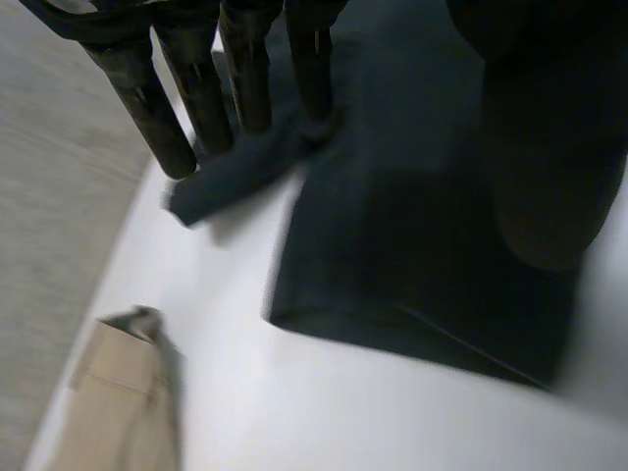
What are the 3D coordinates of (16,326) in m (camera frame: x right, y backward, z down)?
(-0.481, -0.615, 0.141)

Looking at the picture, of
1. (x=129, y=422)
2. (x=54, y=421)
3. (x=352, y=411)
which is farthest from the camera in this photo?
(x=54, y=421)

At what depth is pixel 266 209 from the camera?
13.73 inches

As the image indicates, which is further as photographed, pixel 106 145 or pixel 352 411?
pixel 106 145

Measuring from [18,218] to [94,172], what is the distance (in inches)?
5.40

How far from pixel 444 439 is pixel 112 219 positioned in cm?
69.2

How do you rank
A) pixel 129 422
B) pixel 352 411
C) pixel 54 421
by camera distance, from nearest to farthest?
1. pixel 352 411
2. pixel 129 422
3. pixel 54 421

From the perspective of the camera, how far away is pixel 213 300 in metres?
0.360

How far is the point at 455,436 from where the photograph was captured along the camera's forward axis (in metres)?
0.165

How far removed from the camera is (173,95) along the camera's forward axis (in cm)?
74.8

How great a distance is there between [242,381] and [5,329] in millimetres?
546

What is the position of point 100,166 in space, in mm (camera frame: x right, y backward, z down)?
(-381, -680, -129)

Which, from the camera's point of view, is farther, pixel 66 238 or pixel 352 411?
pixel 66 238

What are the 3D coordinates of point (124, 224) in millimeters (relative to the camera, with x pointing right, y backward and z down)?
(-353, -710, -27)

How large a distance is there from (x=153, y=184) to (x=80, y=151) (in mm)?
140

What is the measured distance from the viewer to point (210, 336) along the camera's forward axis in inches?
13.42

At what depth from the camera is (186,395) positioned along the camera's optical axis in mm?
331

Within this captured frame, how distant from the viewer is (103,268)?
0.693 m

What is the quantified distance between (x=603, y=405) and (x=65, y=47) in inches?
31.99

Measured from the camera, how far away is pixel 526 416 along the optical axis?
0.149m

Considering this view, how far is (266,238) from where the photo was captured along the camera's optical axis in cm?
33.2

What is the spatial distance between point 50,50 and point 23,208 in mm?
262

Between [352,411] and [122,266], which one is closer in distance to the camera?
[352,411]
